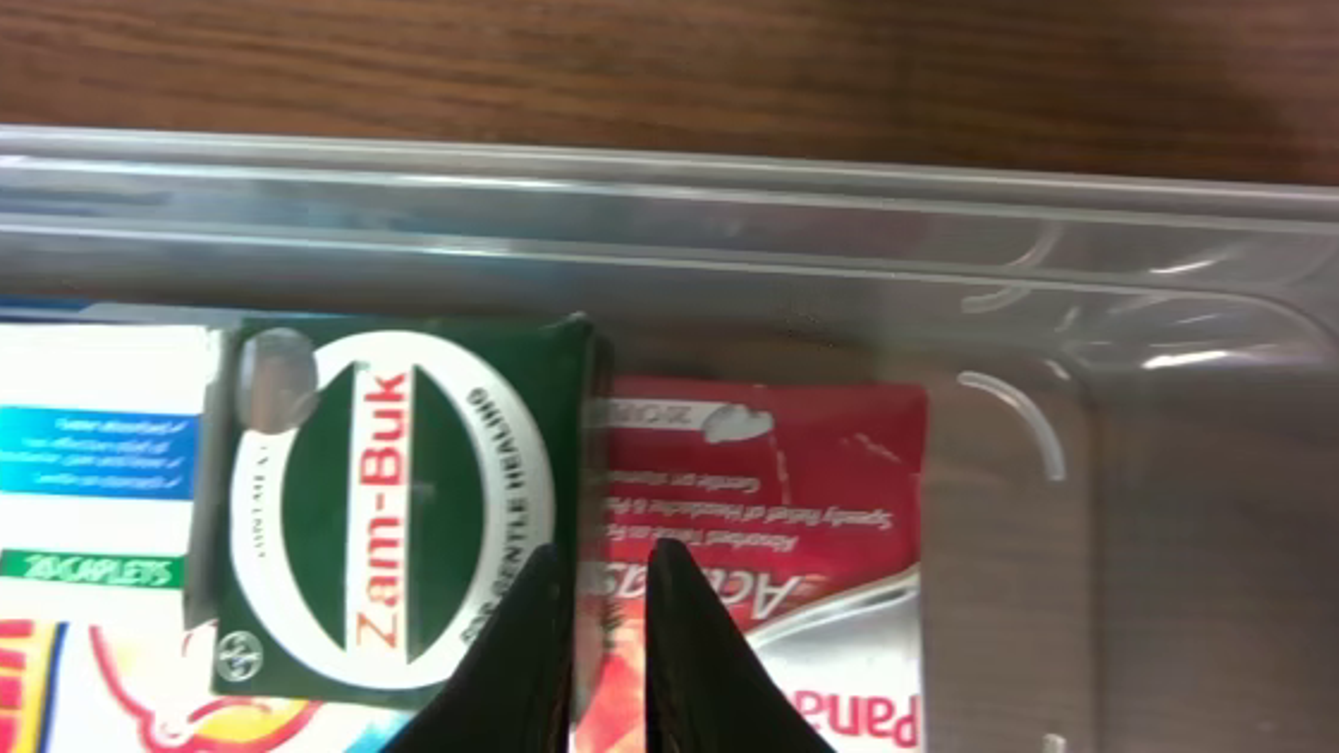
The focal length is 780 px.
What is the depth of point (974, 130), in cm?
18.7
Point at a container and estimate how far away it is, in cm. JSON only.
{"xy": [1127, 321], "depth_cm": 17.8}
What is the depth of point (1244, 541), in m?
0.17
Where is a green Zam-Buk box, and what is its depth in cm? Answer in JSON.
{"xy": [414, 450], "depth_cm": 11.4}
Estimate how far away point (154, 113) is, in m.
0.20
